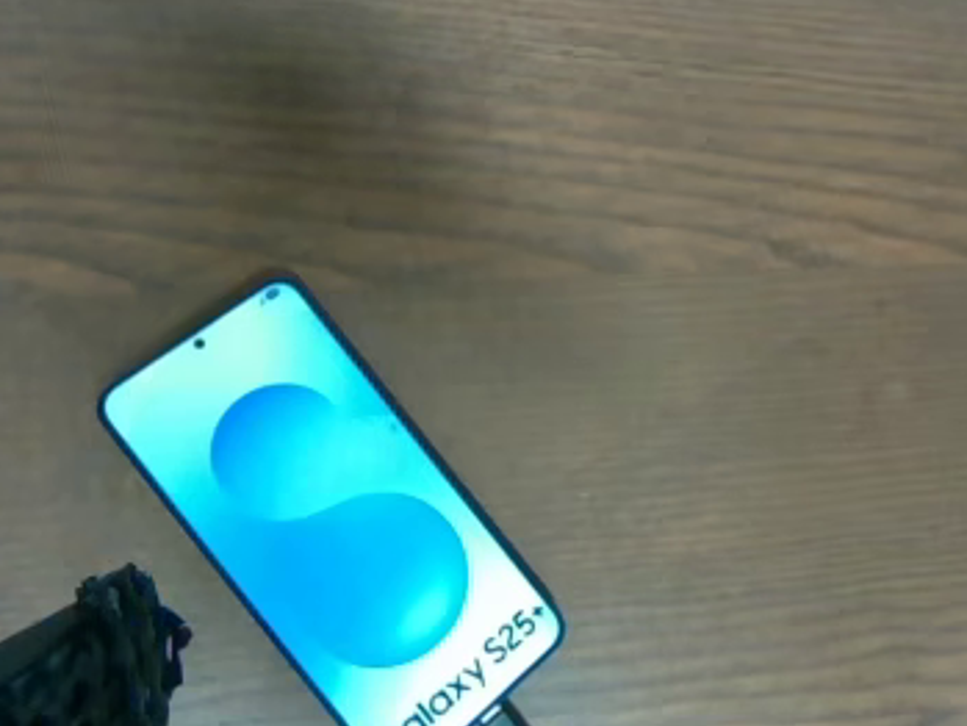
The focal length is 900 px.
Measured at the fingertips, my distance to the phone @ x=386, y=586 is 8.3 in.
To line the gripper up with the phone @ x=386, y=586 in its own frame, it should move 2.5 in to the left and 5.1 in down.
